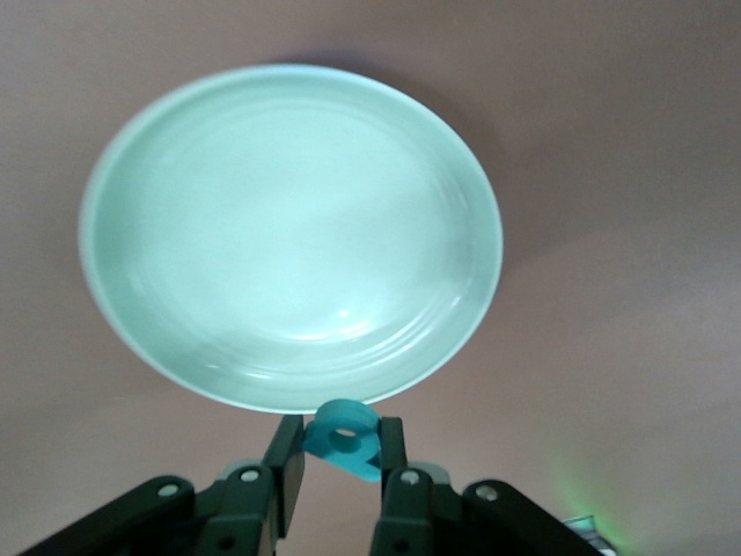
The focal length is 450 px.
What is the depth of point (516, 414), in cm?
33.9
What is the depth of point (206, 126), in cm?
19.0
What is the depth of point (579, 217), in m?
0.241
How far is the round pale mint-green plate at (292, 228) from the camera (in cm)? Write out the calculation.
Physical span ≈ 19.4 cm
Opposite edges: (80, 239), (501, 239)
Span in pixels = 501 − 80 = 421 px
Depth = focal length × physical span / span in pixels = 450 × 19.4 / 421 = 20.7 cm
